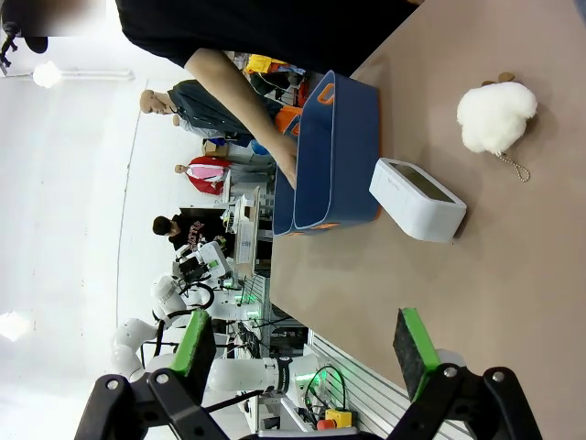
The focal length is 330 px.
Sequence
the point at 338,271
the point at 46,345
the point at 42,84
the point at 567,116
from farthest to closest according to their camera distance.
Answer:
the point at 46,345
the point at 42,84
the point at 338,271
the point at 567,116

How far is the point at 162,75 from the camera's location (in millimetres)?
4244

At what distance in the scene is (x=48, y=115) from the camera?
11.916 ft

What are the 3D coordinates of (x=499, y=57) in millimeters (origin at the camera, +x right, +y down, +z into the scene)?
(232, -191, 289)

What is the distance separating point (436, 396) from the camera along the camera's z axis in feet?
0.293

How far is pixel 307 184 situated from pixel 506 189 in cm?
45.2

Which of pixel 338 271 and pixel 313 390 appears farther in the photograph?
pixel 313 390

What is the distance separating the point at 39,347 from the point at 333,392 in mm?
4713

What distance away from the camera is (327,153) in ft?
2.368

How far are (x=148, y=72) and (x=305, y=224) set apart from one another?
4590 mm

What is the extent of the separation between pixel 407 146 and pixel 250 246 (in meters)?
1.944

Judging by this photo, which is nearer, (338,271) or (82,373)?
(338,271)

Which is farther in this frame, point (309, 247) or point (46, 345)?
point (46, 345)

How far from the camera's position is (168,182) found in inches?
168.46

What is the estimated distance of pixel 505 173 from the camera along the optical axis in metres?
0.291

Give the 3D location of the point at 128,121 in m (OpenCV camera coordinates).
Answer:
(-2.309, -1.465, 4.085)

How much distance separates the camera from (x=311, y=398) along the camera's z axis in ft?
3.423

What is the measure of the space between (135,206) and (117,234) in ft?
1.453

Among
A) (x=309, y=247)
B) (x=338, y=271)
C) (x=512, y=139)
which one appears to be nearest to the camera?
(x=512, y=139)

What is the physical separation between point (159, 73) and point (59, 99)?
157.8 centimetres

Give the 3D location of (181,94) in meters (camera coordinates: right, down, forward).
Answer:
(-0.744, -0.871, 1.998)

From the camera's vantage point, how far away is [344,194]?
1.676 ft

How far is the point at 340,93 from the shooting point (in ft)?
1.708
